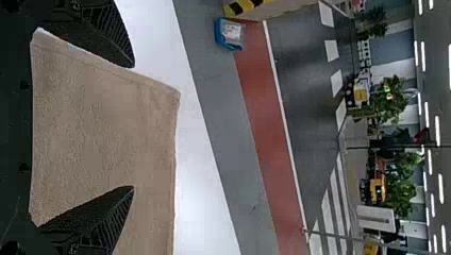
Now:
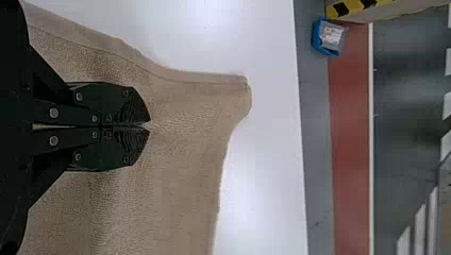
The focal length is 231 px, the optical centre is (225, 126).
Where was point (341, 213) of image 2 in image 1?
[273, 191]
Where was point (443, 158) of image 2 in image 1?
[339, 129]
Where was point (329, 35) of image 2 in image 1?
[230, 32]
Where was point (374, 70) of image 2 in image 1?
[275, 61]
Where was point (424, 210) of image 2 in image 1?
[335, 173]
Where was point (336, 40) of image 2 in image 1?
[237, 36]
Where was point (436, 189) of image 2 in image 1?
[339, 154]
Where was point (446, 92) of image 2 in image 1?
[331, 75]
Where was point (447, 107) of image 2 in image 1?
[334, 87]
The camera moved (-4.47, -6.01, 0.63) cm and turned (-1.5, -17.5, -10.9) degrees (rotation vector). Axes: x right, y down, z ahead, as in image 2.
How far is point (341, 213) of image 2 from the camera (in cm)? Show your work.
Match in image 1: (273, 191)
Lens distortion: small
With the camera's turn undone = (273, 191) rotated by (1.5, 17.5, 10.9) degrees = (338, 207)
Parallax in y = 207 - 213 = -6 px, too small to triangulate
Depth ≈ 229.6 cm
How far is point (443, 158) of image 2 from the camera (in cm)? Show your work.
Match in image 1: (339, 129)
Lens distortion: small
With the camera's turn undone = (339, 129) rotated by (1.5, 17.5, 10.9) degrees = (443, 157)
Parallax in y = 157 - 158 = -1 px, too small to triangulate
Depth ≈ 517.4 cm
